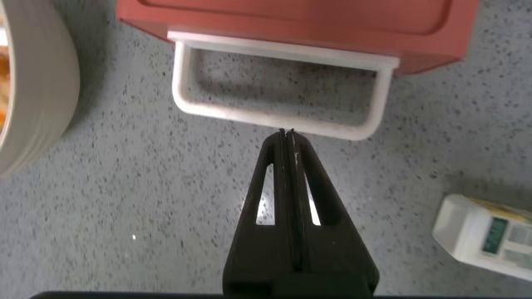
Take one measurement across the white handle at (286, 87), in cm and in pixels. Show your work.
Actual size ≈ 14.7 cm
Endpoints: (174, 73), (386, 100)
Size in the image = sqrt((386 - 174)^2 + (100 - 73)^2) = 214 px
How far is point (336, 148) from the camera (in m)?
0.227
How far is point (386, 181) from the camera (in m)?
0.224
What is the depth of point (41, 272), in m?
0.301
